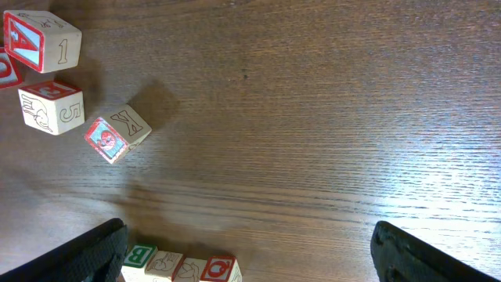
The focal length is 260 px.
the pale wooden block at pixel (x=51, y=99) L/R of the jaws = left
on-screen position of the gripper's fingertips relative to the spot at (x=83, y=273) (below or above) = above
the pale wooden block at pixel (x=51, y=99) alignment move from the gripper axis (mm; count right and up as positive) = [-147, 21]
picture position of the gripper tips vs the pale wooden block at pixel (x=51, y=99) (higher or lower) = lower
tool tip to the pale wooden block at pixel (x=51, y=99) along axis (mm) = 110
